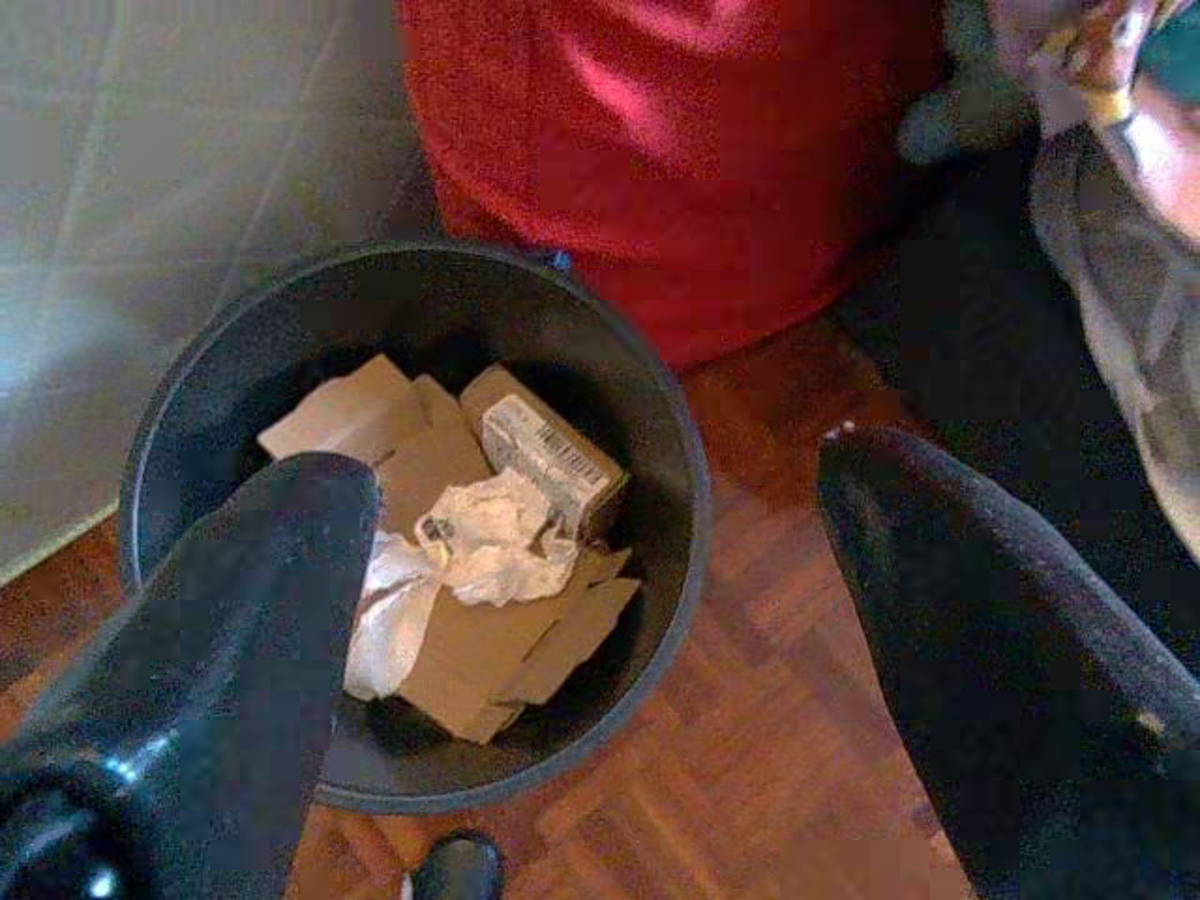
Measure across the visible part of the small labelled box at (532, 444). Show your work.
True size ≈ 12.8 cm
Edge pixels: (469, 385), (603, 511)
Size in pixels = √((603 - 469)² + (511 - 385)²) = 184 px
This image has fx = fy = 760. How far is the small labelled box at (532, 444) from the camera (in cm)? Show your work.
Distance from the camera = focal length · true size / size in pixels = 760 · 12.8 / 184 = 52.9 cm
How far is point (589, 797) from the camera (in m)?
0.627
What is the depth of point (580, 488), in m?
0.503
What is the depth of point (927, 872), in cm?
63.8
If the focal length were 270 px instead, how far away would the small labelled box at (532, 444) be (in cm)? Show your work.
Distance from the camera = focal length · true size / size in pixels = 270 · 12.8 / 184 = 18.8 cm
